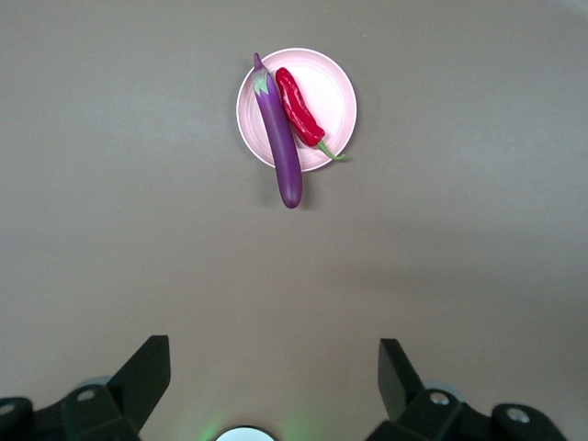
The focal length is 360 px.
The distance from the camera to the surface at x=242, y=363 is 69.0 centimetres.
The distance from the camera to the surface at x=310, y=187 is 63.2 centimetres.
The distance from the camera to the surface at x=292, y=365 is 68.8 centimetres.
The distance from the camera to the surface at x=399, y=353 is 13.3 centimetres.
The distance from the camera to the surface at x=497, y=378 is 68.1 centimetres.
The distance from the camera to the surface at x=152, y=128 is 62.1 centimetres.
